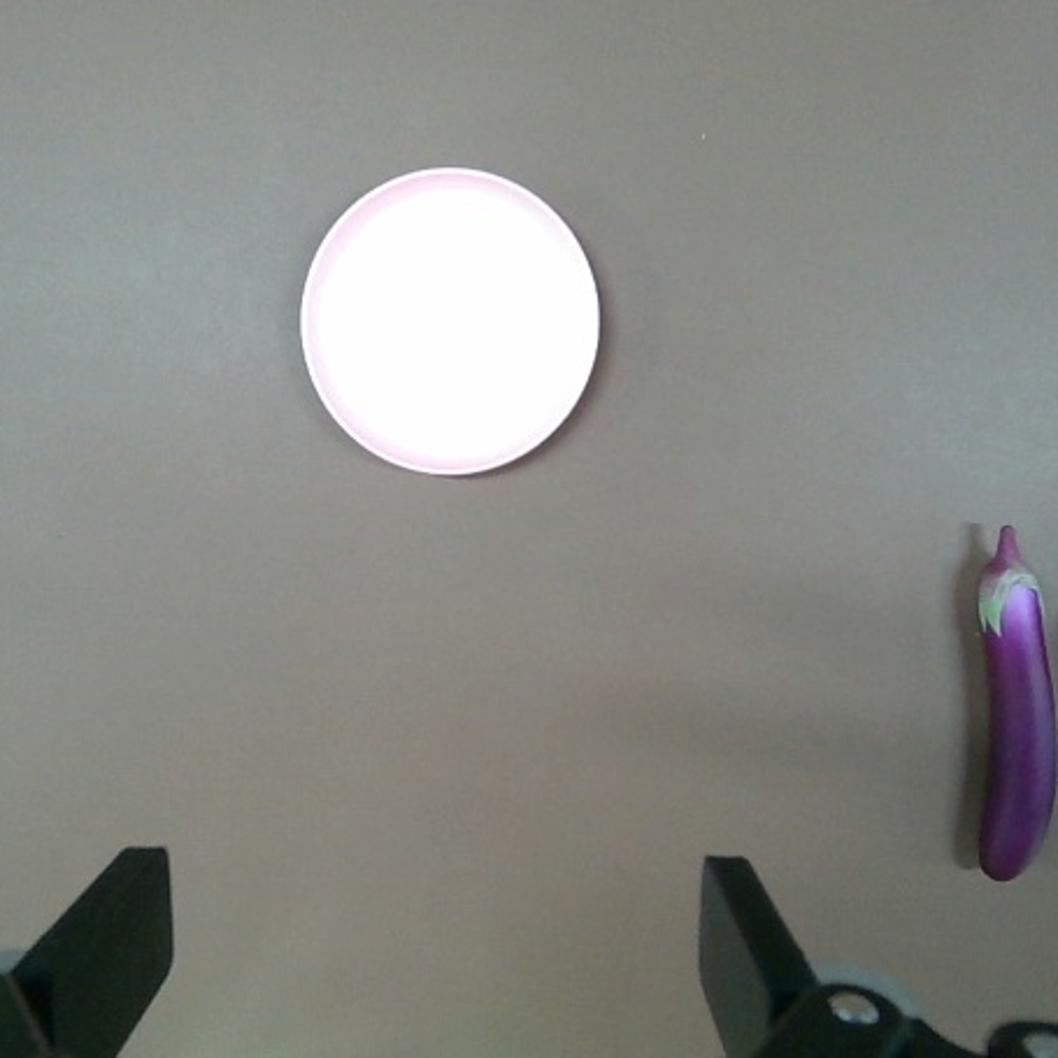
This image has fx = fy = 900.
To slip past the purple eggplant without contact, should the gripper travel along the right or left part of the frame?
left
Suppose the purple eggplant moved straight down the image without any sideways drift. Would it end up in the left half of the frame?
no
